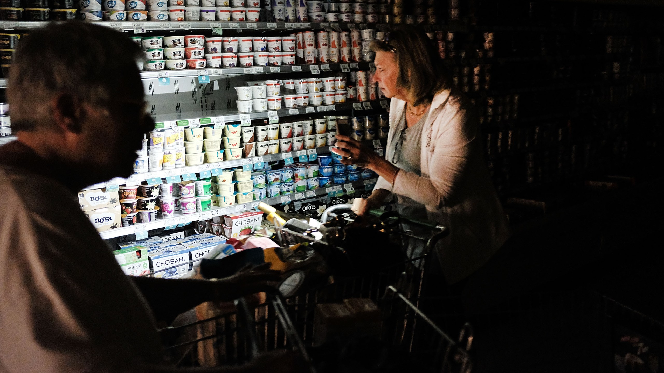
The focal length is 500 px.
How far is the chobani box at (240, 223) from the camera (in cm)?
349.4
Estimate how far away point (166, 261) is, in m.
3.119
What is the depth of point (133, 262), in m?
3.074
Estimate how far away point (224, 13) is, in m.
3.031
